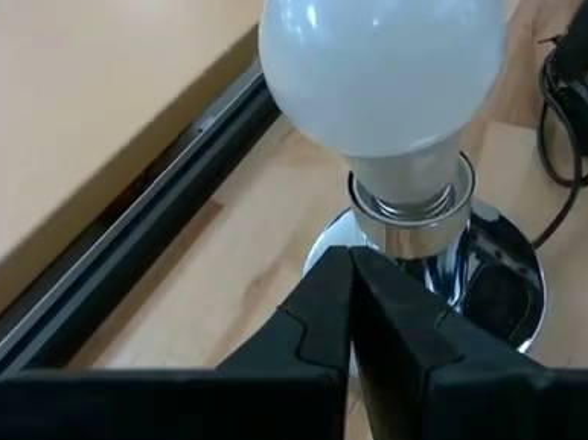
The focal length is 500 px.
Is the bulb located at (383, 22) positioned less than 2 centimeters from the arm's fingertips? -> no
